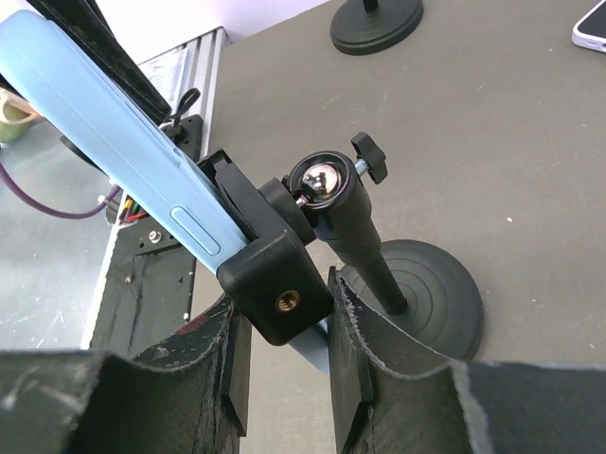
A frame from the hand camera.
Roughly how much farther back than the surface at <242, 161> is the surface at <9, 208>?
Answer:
About 154mm
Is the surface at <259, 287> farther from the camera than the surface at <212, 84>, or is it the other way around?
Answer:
The surface at <212, 84>
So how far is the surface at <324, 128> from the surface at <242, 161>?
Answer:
About 100mm
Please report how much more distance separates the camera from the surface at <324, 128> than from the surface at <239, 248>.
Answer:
About 300mm
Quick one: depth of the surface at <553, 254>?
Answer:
About 254mm
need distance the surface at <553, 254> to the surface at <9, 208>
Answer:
About 717mm
